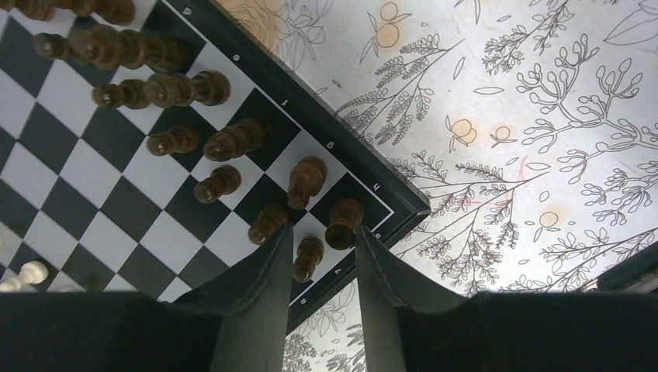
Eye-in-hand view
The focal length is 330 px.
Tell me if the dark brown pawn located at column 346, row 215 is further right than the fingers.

yes

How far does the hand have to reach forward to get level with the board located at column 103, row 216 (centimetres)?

Estimated 4 cm.

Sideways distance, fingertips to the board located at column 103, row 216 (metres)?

0.14 m left to line up with the board located at column 103, row 216.

